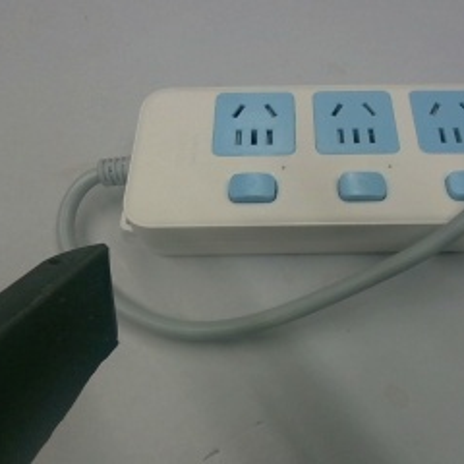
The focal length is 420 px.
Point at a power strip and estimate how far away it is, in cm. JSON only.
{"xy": [279, 169], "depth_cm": 16.4}
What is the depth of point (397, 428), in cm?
15.0
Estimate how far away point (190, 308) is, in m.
0.17
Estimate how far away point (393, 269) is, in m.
0.15
